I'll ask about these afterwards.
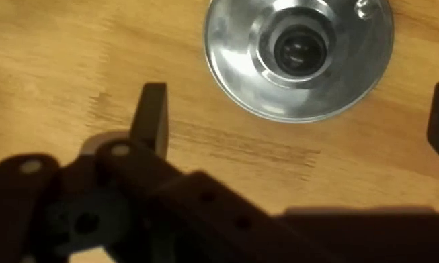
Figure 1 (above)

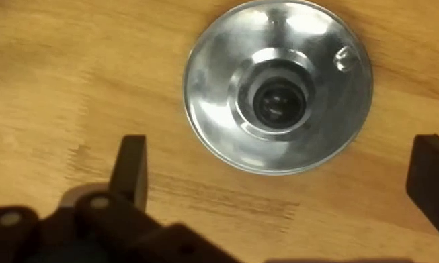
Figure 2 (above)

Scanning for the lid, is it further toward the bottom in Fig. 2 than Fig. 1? yes
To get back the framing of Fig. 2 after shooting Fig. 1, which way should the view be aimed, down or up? up
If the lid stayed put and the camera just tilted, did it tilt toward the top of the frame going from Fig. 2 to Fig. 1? no
